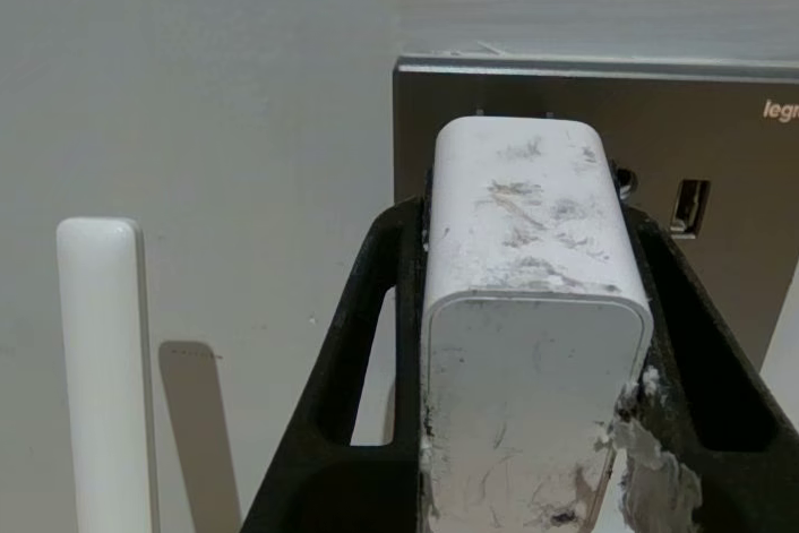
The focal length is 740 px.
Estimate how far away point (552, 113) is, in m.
0.13
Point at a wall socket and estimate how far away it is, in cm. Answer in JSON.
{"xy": [719, 130], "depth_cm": 13.4}
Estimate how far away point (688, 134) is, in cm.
13.4
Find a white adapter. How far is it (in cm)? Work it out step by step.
Pixel: (538, 314)
Edges: (421, 328), (650, 336)
Span in pixels = √((650 − 421)² + (336 − 328)²) = 229 px
True span ≈ 2.9 cm
Depth = focal length × true span ÷ span in pixels = 740 × 2.9 ÷ 229 = 9.4 cm
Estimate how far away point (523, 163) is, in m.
0.11
